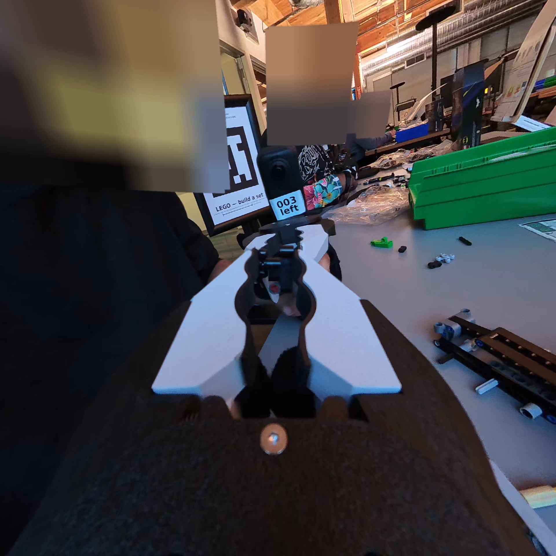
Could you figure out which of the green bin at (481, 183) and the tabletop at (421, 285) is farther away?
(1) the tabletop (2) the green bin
2
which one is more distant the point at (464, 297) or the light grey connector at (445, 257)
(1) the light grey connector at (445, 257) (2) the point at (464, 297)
1
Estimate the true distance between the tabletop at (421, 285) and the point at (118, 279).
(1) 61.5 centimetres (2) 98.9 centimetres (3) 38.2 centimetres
3
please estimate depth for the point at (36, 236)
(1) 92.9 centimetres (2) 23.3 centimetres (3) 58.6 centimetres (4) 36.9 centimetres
2
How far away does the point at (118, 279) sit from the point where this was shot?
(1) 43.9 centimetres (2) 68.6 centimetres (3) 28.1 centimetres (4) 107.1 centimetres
3
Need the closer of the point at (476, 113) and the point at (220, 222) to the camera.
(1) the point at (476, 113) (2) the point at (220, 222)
2
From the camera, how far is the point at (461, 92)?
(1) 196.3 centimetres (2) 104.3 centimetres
2
